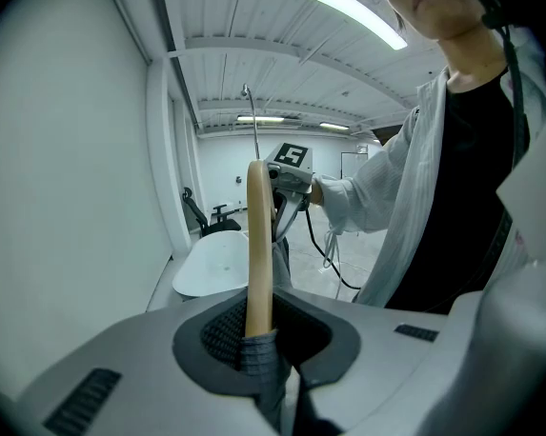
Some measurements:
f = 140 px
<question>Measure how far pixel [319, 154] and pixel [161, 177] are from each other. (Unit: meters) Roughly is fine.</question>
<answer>5.1</answer>
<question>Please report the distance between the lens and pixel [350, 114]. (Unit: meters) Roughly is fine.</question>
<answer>3.7</answer>
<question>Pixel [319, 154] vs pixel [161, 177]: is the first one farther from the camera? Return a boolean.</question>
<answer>True</answer>
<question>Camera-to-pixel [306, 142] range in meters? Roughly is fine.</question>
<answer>4.7</answer>
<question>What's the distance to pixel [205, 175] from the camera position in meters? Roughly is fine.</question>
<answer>4.2</answer>
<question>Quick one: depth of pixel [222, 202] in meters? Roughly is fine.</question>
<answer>4.5</answer>
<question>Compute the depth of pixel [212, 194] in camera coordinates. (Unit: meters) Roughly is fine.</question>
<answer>4.4</answer>
